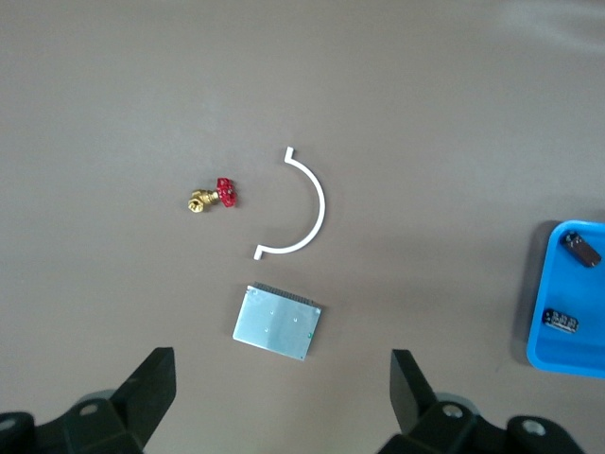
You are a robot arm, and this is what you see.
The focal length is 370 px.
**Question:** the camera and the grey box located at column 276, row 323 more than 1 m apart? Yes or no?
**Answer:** no

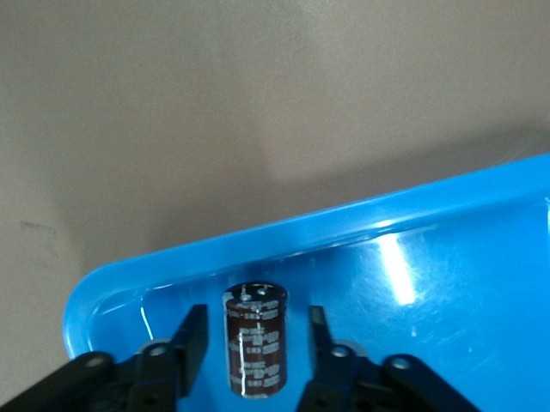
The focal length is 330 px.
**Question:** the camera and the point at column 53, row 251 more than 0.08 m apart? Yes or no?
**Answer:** yes

